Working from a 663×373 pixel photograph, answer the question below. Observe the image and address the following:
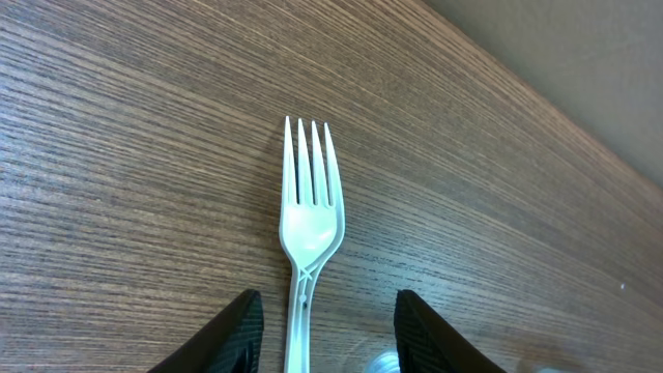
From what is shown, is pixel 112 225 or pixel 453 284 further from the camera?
pixel 453 284

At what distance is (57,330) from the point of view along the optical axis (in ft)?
0.343

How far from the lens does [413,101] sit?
176 millimetres

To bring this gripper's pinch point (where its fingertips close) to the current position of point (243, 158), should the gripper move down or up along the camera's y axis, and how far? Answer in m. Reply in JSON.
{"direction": "up", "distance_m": 0.045}

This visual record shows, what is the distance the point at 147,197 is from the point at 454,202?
150 millimetres

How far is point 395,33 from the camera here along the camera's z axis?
17.2 cm

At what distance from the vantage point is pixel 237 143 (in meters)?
0.132

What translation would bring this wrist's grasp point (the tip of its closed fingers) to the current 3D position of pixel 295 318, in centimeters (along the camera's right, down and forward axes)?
(-1.4, 2.1, 4.4)

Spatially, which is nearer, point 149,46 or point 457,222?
point 149,46

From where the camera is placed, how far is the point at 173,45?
12.2 cm

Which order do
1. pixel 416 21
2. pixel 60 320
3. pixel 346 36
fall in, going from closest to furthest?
pixel 60 320
pixel 346 36
pixel 416 21

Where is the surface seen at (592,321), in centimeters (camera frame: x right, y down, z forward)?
(19.9, 10.3, 25.4)

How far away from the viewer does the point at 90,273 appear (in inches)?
4.28

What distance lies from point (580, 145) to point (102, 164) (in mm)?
303

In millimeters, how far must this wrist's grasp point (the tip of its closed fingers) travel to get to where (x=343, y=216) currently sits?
51

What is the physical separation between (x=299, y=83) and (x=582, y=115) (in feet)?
0.743

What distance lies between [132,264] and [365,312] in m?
0.100

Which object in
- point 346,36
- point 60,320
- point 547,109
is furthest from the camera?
point 547,109

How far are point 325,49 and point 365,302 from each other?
11.8 cm

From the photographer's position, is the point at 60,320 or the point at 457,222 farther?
the point at 457,222

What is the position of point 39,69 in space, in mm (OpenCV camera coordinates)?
(-92, -37, 104)

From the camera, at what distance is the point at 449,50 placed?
190 millimetres

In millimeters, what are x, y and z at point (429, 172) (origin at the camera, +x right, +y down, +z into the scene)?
(52, -8, 179)

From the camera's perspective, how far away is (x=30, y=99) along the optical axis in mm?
103

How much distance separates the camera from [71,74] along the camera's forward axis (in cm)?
10.8

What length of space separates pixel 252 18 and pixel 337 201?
0.083 m

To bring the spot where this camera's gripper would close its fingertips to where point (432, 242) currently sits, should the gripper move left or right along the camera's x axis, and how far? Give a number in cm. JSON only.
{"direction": "right", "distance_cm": 5.4}
